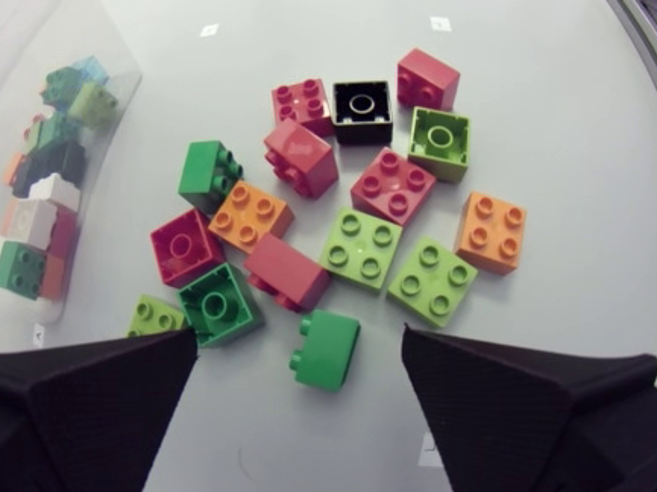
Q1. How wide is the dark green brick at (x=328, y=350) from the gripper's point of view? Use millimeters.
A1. approximately 21 mm

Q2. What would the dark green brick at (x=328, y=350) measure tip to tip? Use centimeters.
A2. approximately 3.2 cm

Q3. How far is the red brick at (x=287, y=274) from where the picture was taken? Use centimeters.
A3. approximately 14.8 cm

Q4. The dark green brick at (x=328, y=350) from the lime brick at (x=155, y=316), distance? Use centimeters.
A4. approximately 9.4 cm

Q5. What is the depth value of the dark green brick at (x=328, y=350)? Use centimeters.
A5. approximately 13.5 cm

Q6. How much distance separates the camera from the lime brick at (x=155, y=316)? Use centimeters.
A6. approximately 16.9 cm

